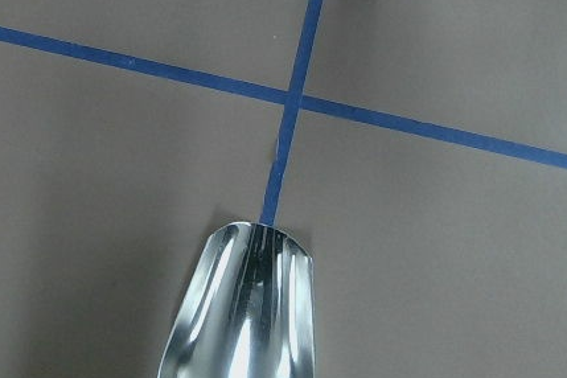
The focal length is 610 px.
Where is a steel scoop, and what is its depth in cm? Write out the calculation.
Pixel: (237, 368)
Endpoints: (175, 325), (312, 325)
Apparent size = 312 − 175 = 137 px
True size ≈ 8.9 cm
Distance from the camera = focal length × true size / apparent size = 610 × 8.9 / 137 = 39.6 cm
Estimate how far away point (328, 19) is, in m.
0.439
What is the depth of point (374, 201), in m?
0.425
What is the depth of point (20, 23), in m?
0.437
